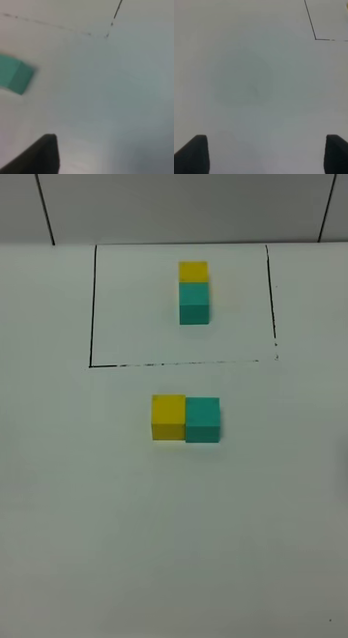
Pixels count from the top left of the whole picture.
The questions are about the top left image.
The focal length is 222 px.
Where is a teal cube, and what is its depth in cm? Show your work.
Location: (15, 75)
Edges: (6, 88), (18, 59)
Size in pixels = sqrt((18 - 6)^2 + (88 - 59)^2) = 31 px
Real size ≈ 4.0 cm
Distance from the camera = focal length * real size / size in pixels = 222 * 4.0 / 31 = 28.6 cm
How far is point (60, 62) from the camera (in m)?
0.321
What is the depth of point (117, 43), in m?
0.330
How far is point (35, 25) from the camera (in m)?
0.346
